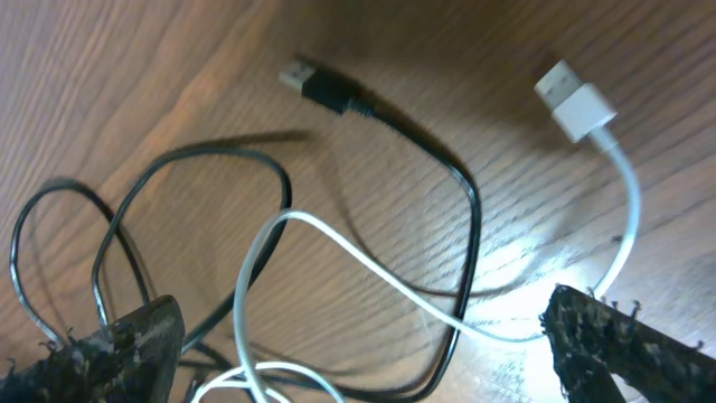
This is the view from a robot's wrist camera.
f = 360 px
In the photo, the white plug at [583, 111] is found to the right of the gripper.
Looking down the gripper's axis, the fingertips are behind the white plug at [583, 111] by 49 mm.
